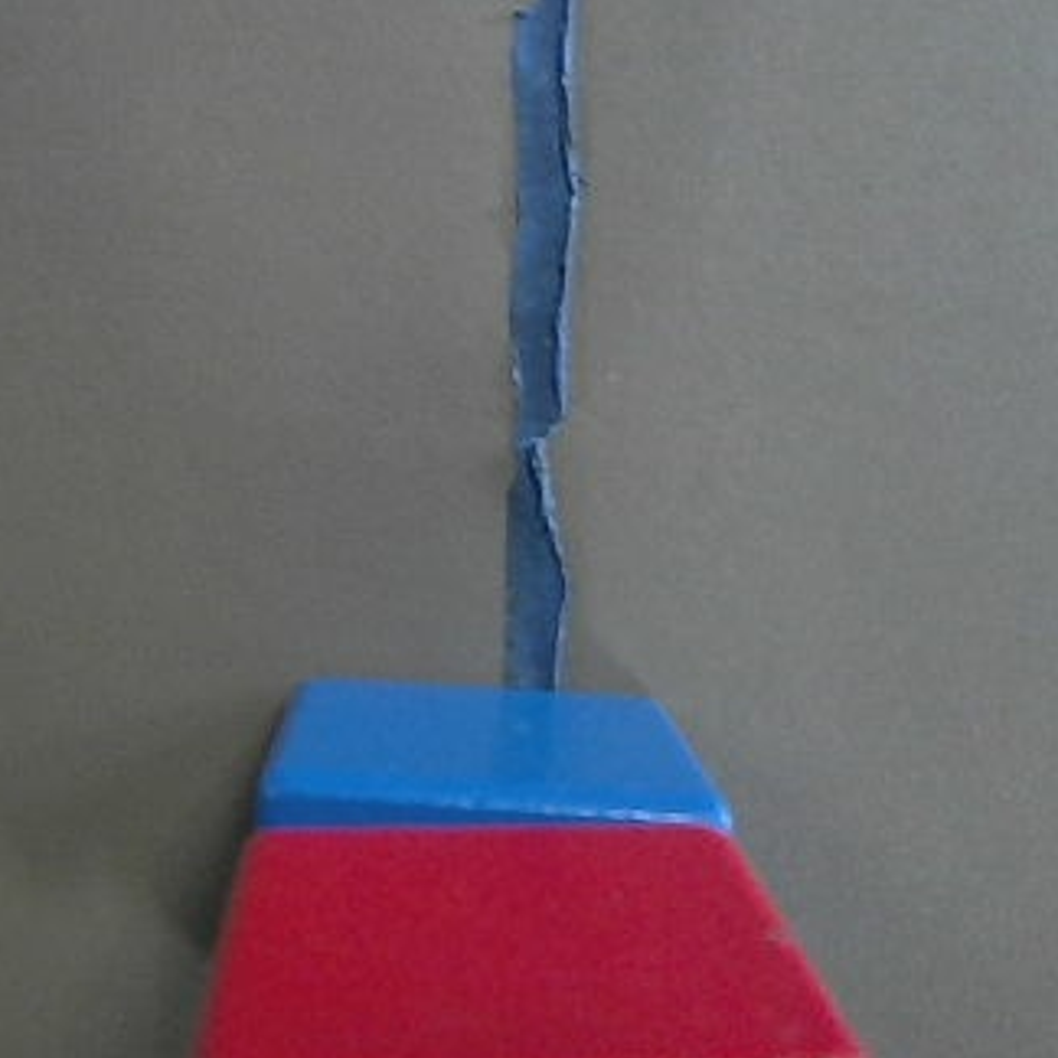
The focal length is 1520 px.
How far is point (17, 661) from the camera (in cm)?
21.0
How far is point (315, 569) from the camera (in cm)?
20.8
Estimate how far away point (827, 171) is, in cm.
20.4
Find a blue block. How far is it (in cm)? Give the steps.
Position in the image: (370, 749)
Edges: (276, 752), (697, 758)
Size in pixels = √((697 − 276)² + (758 − 752)²) = 421 px
Real size ≈ 5.1 cm
Depth = focal length × real size / size in pixels = 1520 × 5.1 / 421 = 18.4 cm
